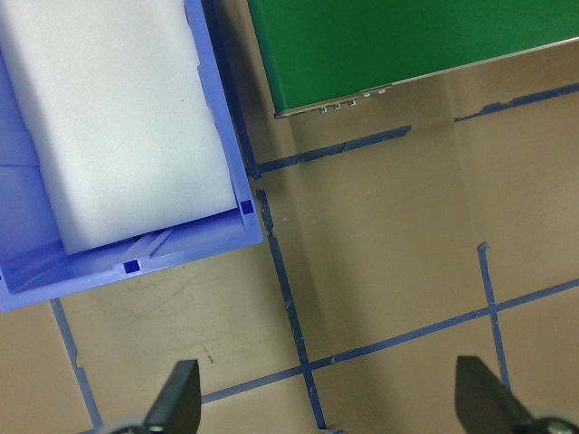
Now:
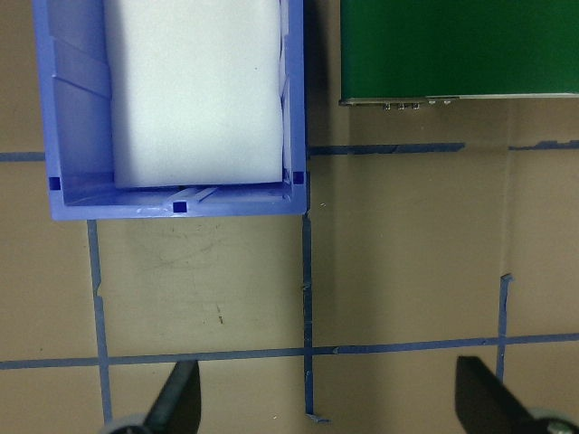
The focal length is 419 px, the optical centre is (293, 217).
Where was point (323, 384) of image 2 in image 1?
[329, 396]
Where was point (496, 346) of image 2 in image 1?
[488, 316]
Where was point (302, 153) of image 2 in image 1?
[244, 180]
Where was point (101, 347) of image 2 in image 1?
[94, 417]
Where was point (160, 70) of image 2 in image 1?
[84, 125]
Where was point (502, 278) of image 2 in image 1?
[478, 248]
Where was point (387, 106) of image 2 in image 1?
[323, 109]
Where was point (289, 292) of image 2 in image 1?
[272, 314]
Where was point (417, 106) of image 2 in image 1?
[353, 102]
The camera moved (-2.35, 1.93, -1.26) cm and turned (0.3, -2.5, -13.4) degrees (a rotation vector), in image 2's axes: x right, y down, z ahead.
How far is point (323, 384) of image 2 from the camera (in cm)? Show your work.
In image 1: (329, 396)
Lens distortion: small
Corrected for the turn = (329, 396) rotated by (-0.3, 2.5, 13.4) degrees = (304, 405)
Parallax in y = 405 - 384 = 21 px
Pixels from centre = 405 - 217 = 188 px
Depth = (focal length * move down - pixels from centre * move ahead) / parallax = (419 * 1.93 - 188 * (-1.26)) / 21 = (808.67 - (-236.88)) / 21 = 1045.55 / 21 = 49.8 cm
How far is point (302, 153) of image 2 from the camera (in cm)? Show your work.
In image 1: (244, 180)
Lens distortion: small
Corrected for the turn = (244, 180) rotated by (-0.3, 2.5, 13.4) degrees = (272, 174)
Parallax in x = 272 - 302 = -30 px
Pixels from centre = 272 - 293 = -21 px
Depth = (focal length * move right - pixels from centre * move ahead) / parallax = (419 * (-2.35) - (-21) * (-1.26)) / (-30) = (-984.65 - 26.46) / (-30) = -1011.11 / (-30) = 33.7 cm
